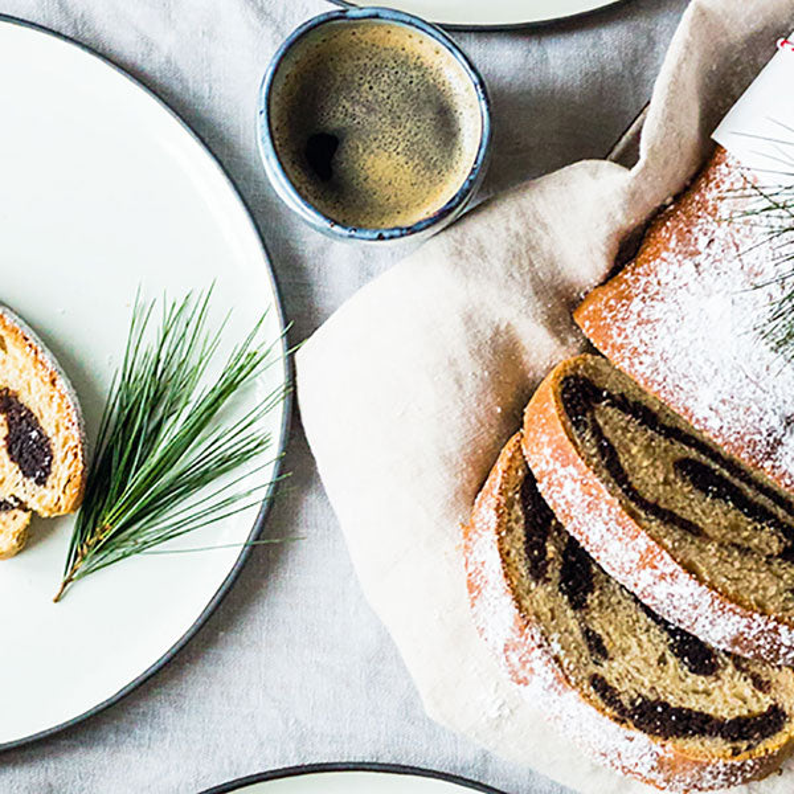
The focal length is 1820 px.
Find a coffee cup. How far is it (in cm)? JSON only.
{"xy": [375, 125], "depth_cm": 60.3}
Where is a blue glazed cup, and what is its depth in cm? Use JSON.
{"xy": [315, 212], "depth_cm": 58.6}
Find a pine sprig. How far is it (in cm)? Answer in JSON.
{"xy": [171, 438], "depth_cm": 62.6}
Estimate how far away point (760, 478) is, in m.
0.588
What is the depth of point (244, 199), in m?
0.621
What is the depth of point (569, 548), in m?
0.591
